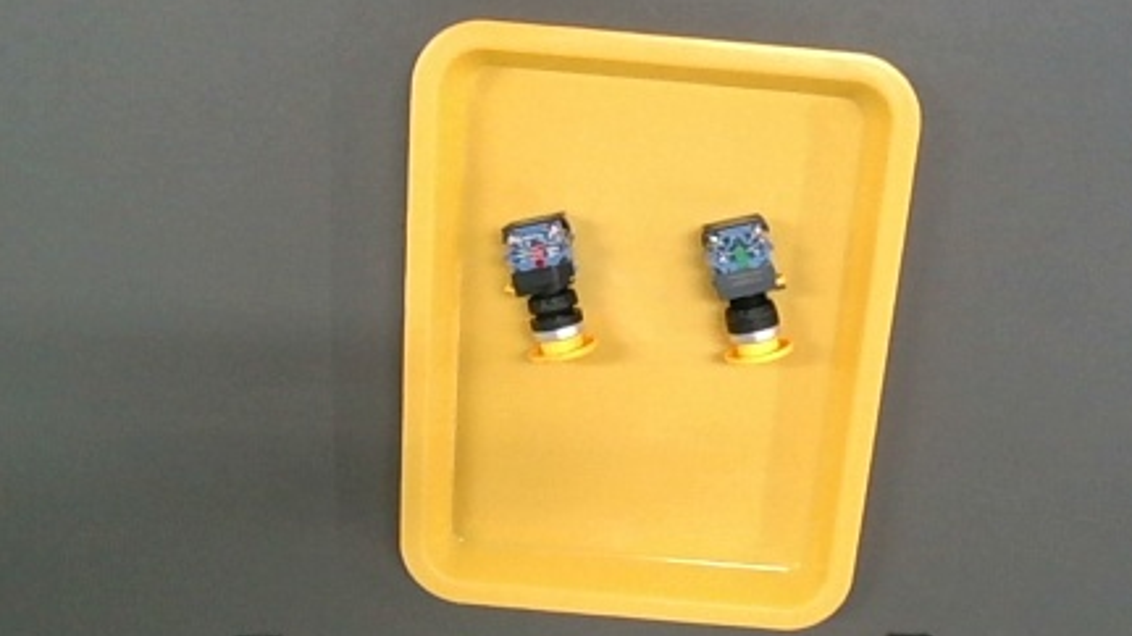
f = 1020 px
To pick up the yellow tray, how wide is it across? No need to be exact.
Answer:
26 centimetres
